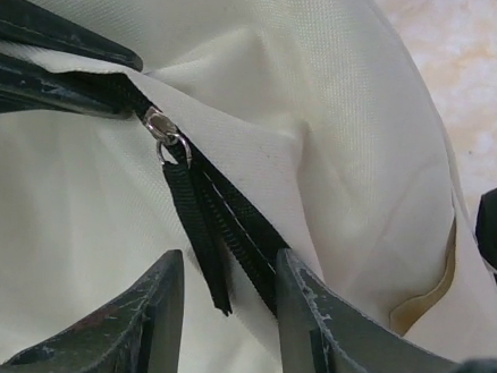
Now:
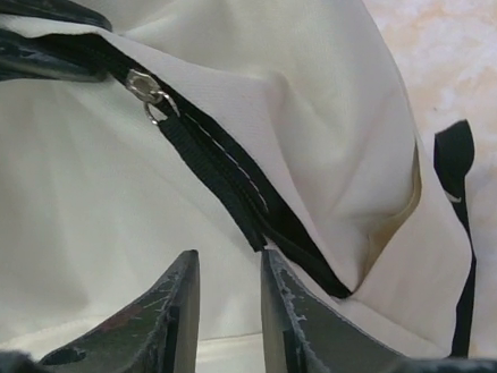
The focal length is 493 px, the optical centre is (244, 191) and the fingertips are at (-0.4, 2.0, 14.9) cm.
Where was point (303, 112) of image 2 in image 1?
[328, 177]
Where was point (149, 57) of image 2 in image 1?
[171, 100]
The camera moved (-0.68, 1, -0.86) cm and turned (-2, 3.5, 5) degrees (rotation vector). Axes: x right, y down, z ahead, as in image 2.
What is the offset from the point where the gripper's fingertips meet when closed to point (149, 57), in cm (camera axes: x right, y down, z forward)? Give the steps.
In image 1: (171, 100)
Lens distortion: small
Without the rotation = (171, 100) rotated by (2, -3.5, -5) degrees = (131, 89)
Disparity in y = 89 − 57 = 32 px
Pixels from centre = 89 − 191 = -102 px
Depth = (focal length × move down − pixels from centre × move ahead) / disparity = (493 × 1 − (-102) × (-0.86)) / 32 = (493 − 87.72) / 32 = 405.28 / 32 = 12.7 cm
Right of the camera = (x − centre x) × depth / focal length = (149 − 244) × 12.7 / 493 = -2.4 cm
Down from the camera = (y − centre y) × depth / focal length = (57 − 191) × 12.7 / 493 = -3.5 cm
Offset = (right, down, depth) − fingertips = (-2.4, -3.5, 12.7) − (-0.4, 2.0, 14.9) = (-2.0, -5.5, -2.2) cm
Between the fingers? no
